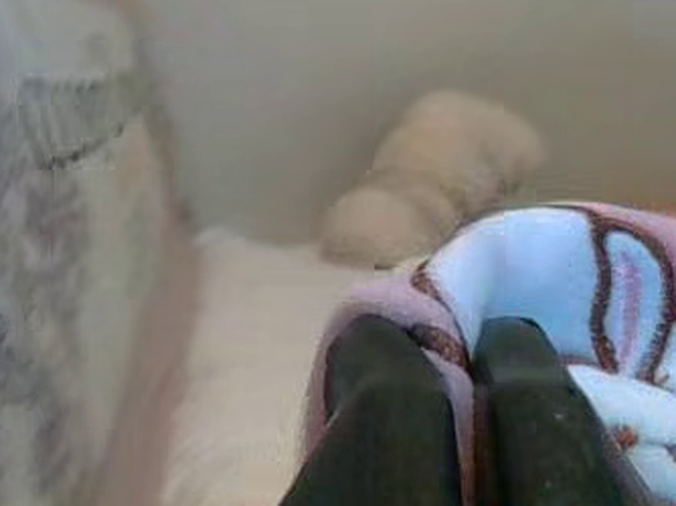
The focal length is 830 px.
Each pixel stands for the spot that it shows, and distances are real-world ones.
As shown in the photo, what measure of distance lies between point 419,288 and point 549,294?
0.022 m

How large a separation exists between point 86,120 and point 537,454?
0.679 m

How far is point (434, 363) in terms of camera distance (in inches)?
3.49

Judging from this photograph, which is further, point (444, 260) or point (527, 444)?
point (444, 260)

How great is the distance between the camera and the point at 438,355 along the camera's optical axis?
9.2 centimetres

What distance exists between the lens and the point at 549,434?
0.230ft

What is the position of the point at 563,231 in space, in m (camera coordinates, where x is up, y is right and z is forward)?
(0.003, 0.031, 0.113)

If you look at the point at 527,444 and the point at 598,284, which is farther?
the point at 598,284

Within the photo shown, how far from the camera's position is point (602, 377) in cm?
10.9

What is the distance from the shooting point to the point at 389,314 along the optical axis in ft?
0.315

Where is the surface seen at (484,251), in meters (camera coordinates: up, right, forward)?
(0.000, 0.019, 0.106)

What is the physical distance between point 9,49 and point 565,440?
1.677ft

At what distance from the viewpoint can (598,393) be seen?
0.106m

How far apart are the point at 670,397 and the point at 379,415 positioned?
0.053 metres

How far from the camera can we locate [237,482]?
2.190 feet

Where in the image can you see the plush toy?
[436,166]

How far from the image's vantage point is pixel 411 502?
63 mm
